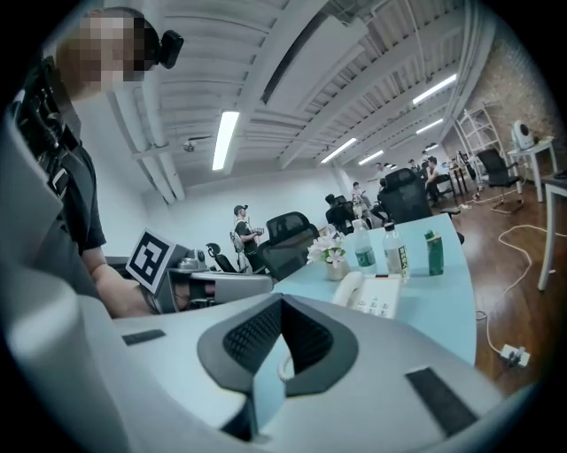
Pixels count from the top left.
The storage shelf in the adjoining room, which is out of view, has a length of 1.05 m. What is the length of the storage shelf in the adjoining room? The storage shelf in the adjoining room is 1.05 m long.
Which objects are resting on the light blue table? A telephone, flowers in a small pot, two bottles and a green item are resting on the table.
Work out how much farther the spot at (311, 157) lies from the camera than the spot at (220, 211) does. 1.44 m
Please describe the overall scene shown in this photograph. The photograph shows a wide-angle view of a large indoor workspace with a white beamed ceiling and a wooden floor. Dark gripper jaws appear in the foreground, before a light blue table holding several small items. Several people and office chairs are visible further back in the room.
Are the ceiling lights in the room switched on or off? The ceiling lights are switched on.
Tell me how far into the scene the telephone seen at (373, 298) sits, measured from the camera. 0.27 m
